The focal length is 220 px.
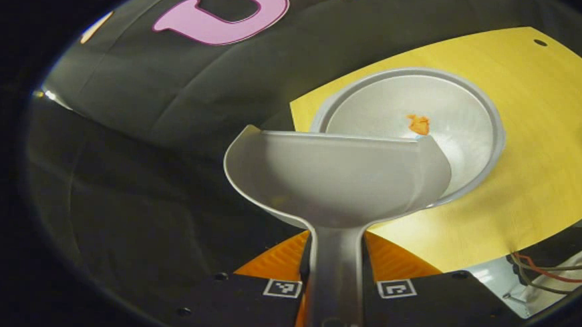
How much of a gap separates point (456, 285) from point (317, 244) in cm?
8.2

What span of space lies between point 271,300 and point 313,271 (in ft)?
0.142

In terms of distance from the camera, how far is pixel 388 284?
0.214 ft

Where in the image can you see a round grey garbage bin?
[480,111]

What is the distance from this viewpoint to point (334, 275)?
10.4 cm

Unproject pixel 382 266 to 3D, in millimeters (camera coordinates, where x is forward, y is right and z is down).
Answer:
(90, 44, 62)

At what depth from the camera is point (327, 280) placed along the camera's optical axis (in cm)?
10.1

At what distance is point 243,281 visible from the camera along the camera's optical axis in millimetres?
77

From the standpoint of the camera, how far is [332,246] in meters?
0.119

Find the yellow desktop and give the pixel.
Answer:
(560, 138)

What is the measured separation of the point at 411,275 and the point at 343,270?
0.133ft

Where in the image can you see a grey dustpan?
[340,173]

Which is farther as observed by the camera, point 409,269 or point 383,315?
point 409,269

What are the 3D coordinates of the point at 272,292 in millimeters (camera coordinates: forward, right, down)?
(69, -11, 57)

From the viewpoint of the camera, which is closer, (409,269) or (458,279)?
(458,279)

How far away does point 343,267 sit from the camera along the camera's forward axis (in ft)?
0.349

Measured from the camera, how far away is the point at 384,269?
86 mm

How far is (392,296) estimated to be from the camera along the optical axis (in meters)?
0.057
